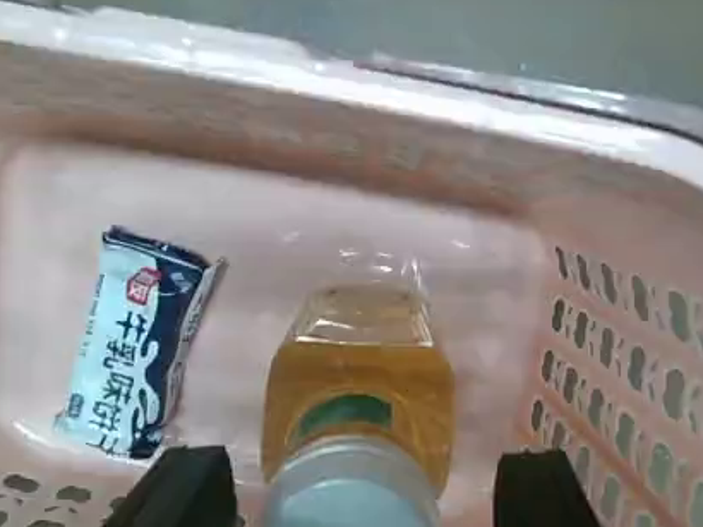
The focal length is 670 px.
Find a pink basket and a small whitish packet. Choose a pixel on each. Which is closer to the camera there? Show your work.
Pink basket: at (660, 308), depth ≈ 19.2 cm
Small whitish packet: at (155, 285), depth ≈ 26.9 cm
Depths: 19.2 < 26.9
Closer to the camera: pink basket
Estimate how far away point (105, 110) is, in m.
0.243
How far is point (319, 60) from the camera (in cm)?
12.4
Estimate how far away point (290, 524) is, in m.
0.135
